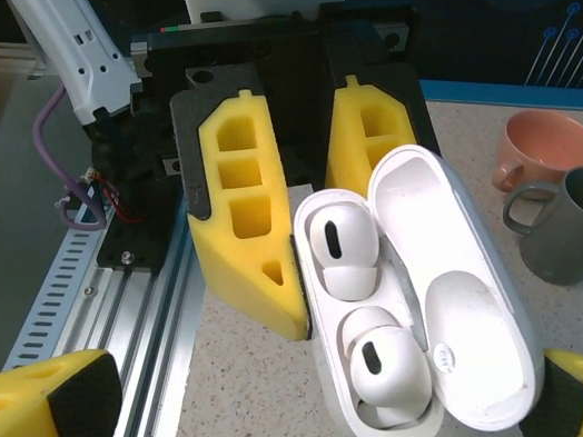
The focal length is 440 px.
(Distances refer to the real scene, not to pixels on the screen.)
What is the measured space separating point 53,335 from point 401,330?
44.3cm

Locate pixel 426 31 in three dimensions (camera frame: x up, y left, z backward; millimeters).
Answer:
(299, -217, -681)

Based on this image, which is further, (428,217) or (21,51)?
(21,51)

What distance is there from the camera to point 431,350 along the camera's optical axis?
89mm

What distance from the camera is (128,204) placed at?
1.616 ft

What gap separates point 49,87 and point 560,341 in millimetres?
783

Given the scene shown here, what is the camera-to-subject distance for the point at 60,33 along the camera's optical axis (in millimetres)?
374

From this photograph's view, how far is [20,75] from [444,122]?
2.234 feet

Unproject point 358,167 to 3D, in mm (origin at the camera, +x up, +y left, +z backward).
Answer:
(14, -18, -118)

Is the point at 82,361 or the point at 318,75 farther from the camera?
the point at 318,75

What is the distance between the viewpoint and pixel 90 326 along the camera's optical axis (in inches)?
17.40

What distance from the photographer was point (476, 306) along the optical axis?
81 millimetres

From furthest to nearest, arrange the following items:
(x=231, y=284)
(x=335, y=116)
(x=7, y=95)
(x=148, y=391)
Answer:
1. (x=7, y=95)
2. (x=148, y=391)
3. (x=335, y=116)
4. (x=231, y=284)

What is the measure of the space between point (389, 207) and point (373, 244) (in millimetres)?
10

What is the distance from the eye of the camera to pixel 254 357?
0.425 meters

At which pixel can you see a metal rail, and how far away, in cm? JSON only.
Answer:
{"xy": [85, 272], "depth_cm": 48.0}

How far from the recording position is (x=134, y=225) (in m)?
0.509

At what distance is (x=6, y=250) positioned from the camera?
502 millimetres
